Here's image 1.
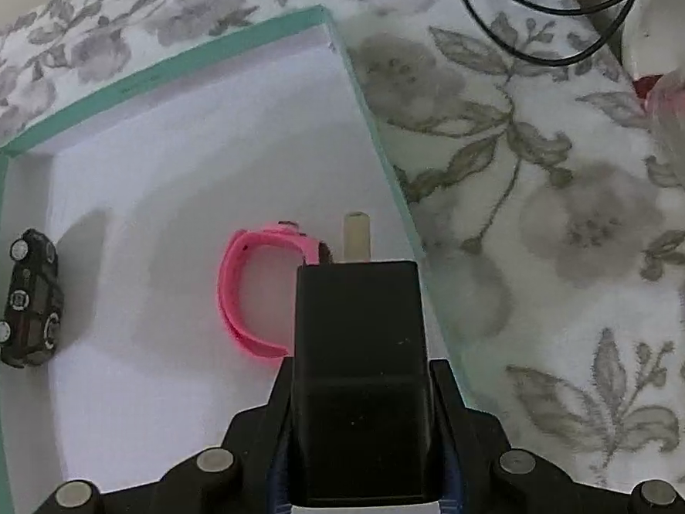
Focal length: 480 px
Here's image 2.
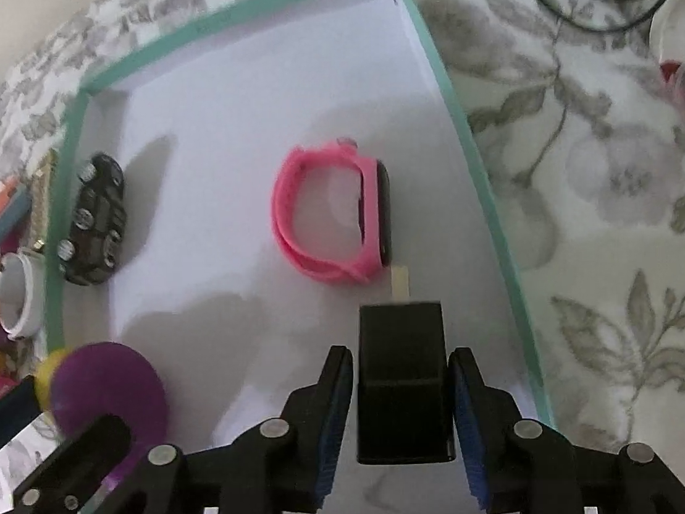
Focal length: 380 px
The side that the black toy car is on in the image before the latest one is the left.
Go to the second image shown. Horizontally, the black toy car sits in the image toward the left.
